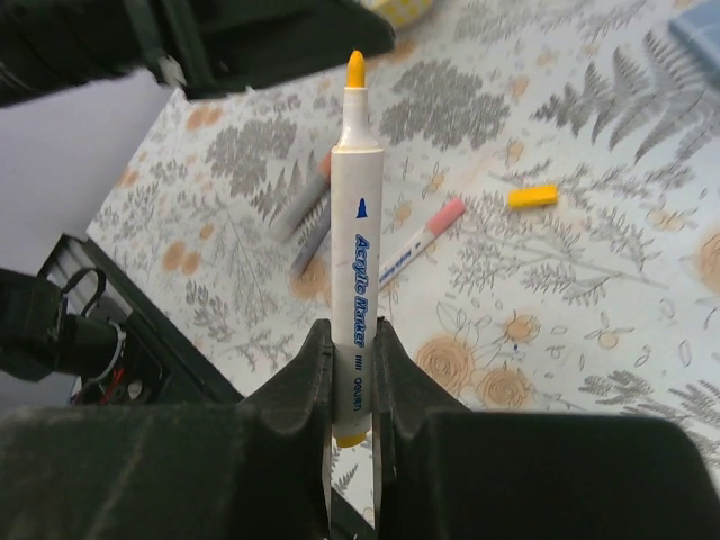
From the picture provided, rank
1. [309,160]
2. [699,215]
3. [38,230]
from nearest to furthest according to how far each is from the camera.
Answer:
[699,215]
[309,160]
[38,230]

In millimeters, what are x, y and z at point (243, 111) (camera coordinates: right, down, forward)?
(-144, -201, 543)

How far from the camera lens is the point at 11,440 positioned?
3.3 cm

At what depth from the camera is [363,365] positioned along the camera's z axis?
120mm

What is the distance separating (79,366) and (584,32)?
21.23 inches

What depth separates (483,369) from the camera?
27.2cm

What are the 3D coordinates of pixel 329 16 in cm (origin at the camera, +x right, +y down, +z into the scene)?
(-1.3, -10.9, 18.5)

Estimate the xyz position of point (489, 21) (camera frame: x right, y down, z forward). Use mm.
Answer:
(111, -218, 376)

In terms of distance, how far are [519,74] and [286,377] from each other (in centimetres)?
33.2

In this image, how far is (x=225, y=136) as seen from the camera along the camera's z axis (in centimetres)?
54.5

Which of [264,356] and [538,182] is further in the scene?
[264,356]

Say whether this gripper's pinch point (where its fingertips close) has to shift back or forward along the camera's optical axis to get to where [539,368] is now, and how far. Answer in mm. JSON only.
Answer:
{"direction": "forward", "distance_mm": 105}

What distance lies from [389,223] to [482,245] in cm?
8.1

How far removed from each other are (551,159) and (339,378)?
24.9 centimetres

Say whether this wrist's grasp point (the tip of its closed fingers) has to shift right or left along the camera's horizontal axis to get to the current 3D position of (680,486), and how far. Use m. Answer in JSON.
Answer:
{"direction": "right", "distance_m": 0.024}

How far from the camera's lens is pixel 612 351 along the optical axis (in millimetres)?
238

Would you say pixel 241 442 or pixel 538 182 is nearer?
pixel 241 442

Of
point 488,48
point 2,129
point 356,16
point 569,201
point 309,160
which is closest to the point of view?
point 356,16

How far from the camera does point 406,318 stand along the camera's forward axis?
1.029 ft

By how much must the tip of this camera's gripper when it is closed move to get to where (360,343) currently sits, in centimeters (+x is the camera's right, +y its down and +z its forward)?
(0.1, -0.1, -3.1)

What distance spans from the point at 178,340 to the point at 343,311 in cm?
38.4

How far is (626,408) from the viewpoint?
0.738ft

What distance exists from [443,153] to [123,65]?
0.751 feet

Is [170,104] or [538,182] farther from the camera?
[170,104]

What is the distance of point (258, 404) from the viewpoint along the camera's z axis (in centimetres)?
8.0

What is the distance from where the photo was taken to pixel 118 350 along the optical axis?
1.543 ft

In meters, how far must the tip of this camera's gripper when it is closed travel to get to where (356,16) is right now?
0.13
